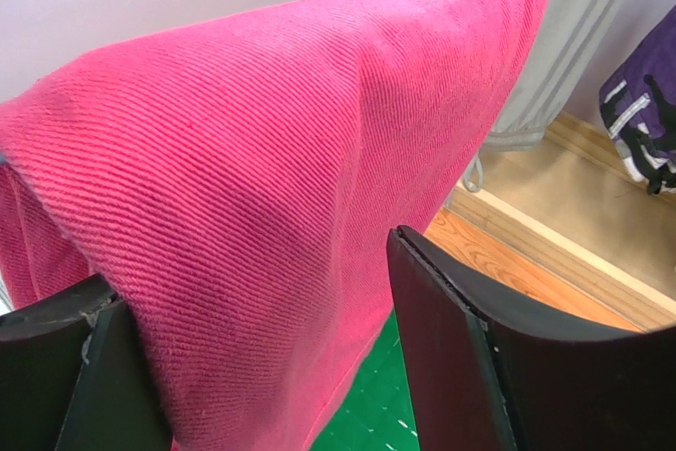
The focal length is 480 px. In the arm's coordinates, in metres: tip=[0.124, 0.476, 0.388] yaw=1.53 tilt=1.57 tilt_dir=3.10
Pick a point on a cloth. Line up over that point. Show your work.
Cloth: pixel (226, 149)
Spot straight below the gripper: (295, 237)
Gap right in the image ~ -0.017 m
Gap up in the image ~ -0.015 m (measured parallel to the ground, though from here the point appears above the landing spot)
Image right, in the arm's axes = (cos(yaw), sin(yaw)) = (cos(1.53), sin(1.53)) = (0.041, 0.999)
Image up, in the arm's axes = (-sin(yaw), cos(yaw)) = (-0.999, 0.041)
Move = gap right * image right + gap up * image up = -0.017 * (0.041, 0.999) + (-0.015) * (-0.999, 0.041) = (0.014, -0.018) m
Goal = tip + move = (0.124, 0.476) + (0.014, -0.018) = (0.138, 0.458) m
Length of the move = sqrt(0.014**2 + (-0.018)**2) = 0.023 m
Lined up already (within 0.02 m)? 0.023 >= 0.02, so no
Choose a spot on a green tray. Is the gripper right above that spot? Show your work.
Green tray: pixel (371, 423)
Spot straight below the gripper: (295, 237)
Gap right in the image ~ 0.100 m
Gap up in the image ~ 0.032 m (measured parallel to the ground, though from here the point appears below the landing spot)
Image right, in the arm's axes = (cos(yaw), sin(yaw)) = (cos(1.53), sin(1.53)) = (0.041, 0.999)
Image up, in the arm's axes = (-sin(yaw), cos(yaw)) = (-0.999, 0.041)
Move = gap right * image right + gap up * image up = 0.100 * (0.041, 0.999) + 0.032 * (-0.999, 0.041) = (-0.028, 0.101) m
Goal = tip + move = (0.124, 0.476) + (-0.028, 0.101) = (0.096, 0.577) m
Length of the move = sqrt((-0.028)**2 + 0.101**2) = 0.105 m
Lined up (within 0.02 m)? 0.105 >= 0.02, so no
